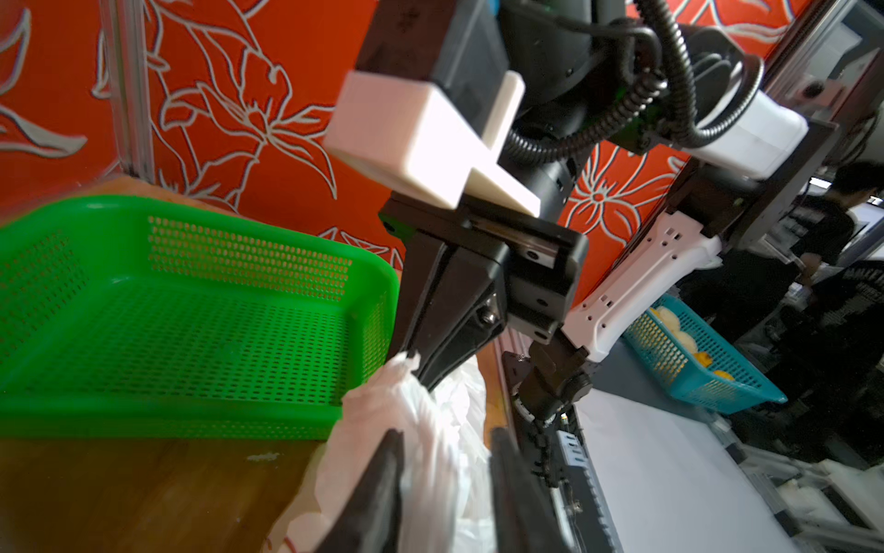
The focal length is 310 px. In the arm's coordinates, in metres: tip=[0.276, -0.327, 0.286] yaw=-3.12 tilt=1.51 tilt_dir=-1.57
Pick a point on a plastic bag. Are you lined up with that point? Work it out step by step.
Plastic bag: pixel (446, 480)
Where the gripper would land if lowered vertically: (447, 442)
Offset right in the picture ≈ 0.000 m
Offset up in the picture ≈ -0.011 m
Picture right, in the arm's axes = (cos(yaw), sin(yaw)) = (cos(-3.12), sin(-3.12)) = (-1.000, -0.022)
Picture up, in the arm's axes = (-sin(yaw), cos(yaw)) = (0.022, -1.000)
Move = offset right · picture right + offset up · picture up = 0.000 · (-1.000, -0.022) + (-0.011) · (0.022, -1.000) = (0.000, 0.011) m
Target = tip + move = (0.276, -0.327) + (0.000, 0.011) = (0.276, -0.316) m
Length of the move = √(0.000² + 0.011²) = 0.011 m
Lined up (within 0.02 m)? 0.011 < 0.02, so yes
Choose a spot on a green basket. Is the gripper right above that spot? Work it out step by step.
Green basket: pixel (185, 321)
Where the gripper would land if lowered vertically: (447, 442)
Offset right in the picture ≈ -0.247 m
Offset up in the picture ≈ 0.236 m
Picture right, in the arm's axes = (cos(yaw), sin(yaw)) = (cos(-3.12), sin(-3.12)) = (-1.000, -0.022)
Picture up, in the arm's axes = (-sin(yaw), cos(yaw)) = (0.022, -1.000)
Move = offset right · picture right + offset up · picture up = -0.247 · (-1.000, -0.022) + 0.236 · (0.022, -1.000) = (0.252, -0.231) m
Target = tip + move = (0.276, -0.327) + (0.252, -0.231) = (0.528, -0.558) m
Length of the move = √(0.252² + (-0.231)²) = 0.342 m
Lined up (within 0.02 m)? 0.342 ≥ 0.02, so no
